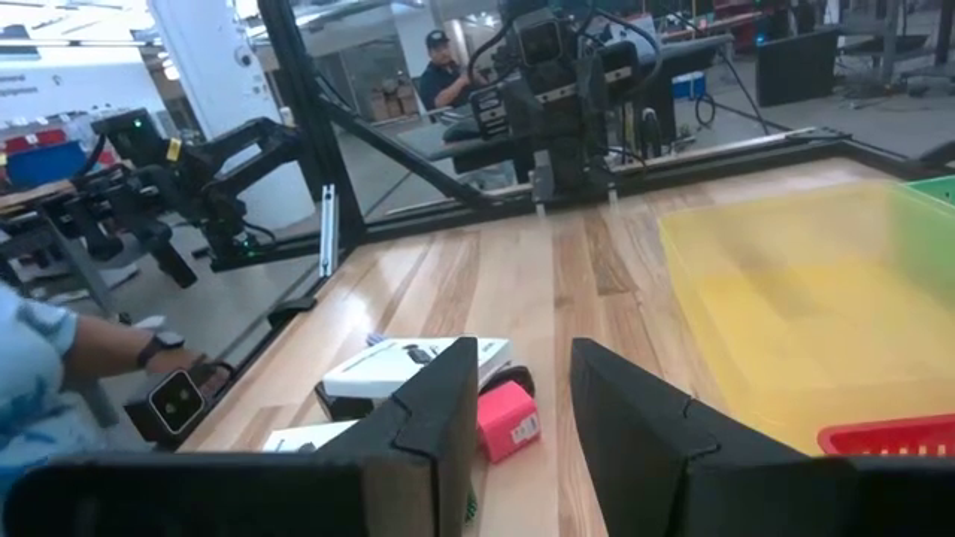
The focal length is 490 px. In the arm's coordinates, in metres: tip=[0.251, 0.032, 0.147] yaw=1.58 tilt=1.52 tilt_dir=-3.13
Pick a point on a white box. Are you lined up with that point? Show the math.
White box: pixel (382, 366)
Where the gripper would land, going straight down: below the image
Error right in the image ≈ -0.109 m
Error up in the image ≈ 0.208 m
Image right, in the arm's axes = (cos(yaw), sin(yaw)) = (cos(1.58), sin(1.58)) = (-0.009, 1.000)
Image up, in the arm's axes = (-sin(yaw), cos(yaw)) = (-1.000, -0.009)
Move = error right · image right + error up · image up = -0.109 · (-0.009, 1.000) + 0.208 · (-1.000, -0.009) = (-0.207, -0.111) m
Target = tip + move = (0.251, 0.032) + (-0.207, -0.111) = (0.044, -0.079) m
Length of the move = √((-0.207)² + (-0.111)²) = 0.235 m
Lined up (within 0.02 m)? 0.235 ≥ 0.02, so no
